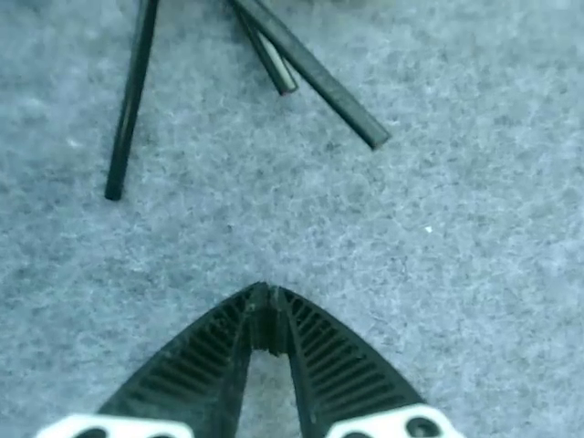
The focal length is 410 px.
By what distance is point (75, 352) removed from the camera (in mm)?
117

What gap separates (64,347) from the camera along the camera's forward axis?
0.117 m

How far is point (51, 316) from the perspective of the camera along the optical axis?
4.56 inches

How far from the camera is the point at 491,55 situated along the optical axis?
0.123 meters

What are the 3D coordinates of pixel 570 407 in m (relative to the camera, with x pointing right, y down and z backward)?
(0.087, 0.061, -0.133)

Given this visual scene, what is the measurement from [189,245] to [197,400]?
0.048m

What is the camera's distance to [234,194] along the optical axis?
0.118m

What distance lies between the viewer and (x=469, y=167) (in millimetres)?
124

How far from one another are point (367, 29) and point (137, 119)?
0.229 ft

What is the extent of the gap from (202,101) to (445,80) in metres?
0.071

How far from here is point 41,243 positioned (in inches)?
4.50

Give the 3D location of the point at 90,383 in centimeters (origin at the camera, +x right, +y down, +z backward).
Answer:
(-6.1, 4.7, -11.8)

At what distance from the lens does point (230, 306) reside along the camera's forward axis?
0.107m

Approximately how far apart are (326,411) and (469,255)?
0.071 m

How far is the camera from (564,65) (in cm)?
12.5

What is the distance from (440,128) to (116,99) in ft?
0.304

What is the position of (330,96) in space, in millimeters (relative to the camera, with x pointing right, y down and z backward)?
(7, -28, -95)
